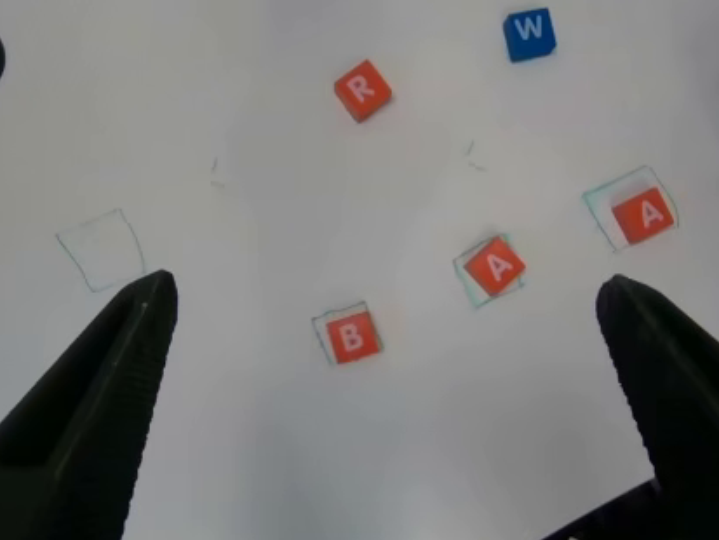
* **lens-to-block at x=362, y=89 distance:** 39.4cm
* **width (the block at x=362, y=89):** 3.2cm
